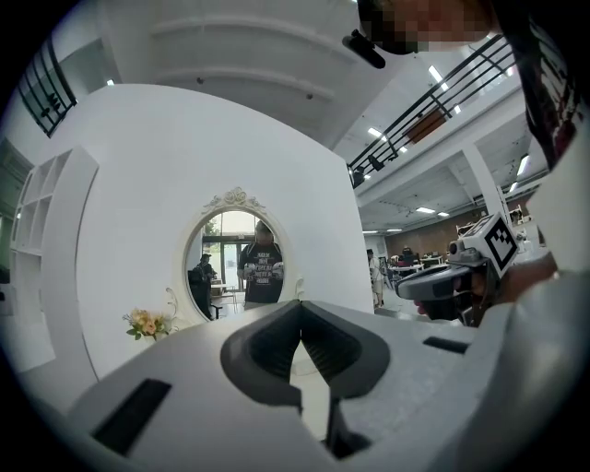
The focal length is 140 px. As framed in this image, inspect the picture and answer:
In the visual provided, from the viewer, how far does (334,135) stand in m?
4.077

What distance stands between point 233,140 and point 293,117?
4462 mm

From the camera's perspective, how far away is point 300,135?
93.5cm

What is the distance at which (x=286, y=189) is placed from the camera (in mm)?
750

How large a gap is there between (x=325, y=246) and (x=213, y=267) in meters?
0.577

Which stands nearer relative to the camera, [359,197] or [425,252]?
[359,197]

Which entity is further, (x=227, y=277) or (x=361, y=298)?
(x=361, y=298)

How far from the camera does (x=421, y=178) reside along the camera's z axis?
2.074 metres

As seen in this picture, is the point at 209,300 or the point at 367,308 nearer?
the point at 209,300

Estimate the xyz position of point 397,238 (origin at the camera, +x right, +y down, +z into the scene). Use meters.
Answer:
(4.408, 0.170, 5.303)

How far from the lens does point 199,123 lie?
2.089 feet

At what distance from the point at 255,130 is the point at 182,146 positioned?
1.551 feet

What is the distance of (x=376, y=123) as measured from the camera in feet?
12.237

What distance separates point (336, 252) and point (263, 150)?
75.3cm

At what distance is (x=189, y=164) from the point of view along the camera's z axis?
56.6 centimetres

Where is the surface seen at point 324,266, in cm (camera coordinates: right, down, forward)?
(15.1, 17.5, 72.7)

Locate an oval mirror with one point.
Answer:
[235, 263]

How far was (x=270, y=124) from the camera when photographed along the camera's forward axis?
853 millimetres
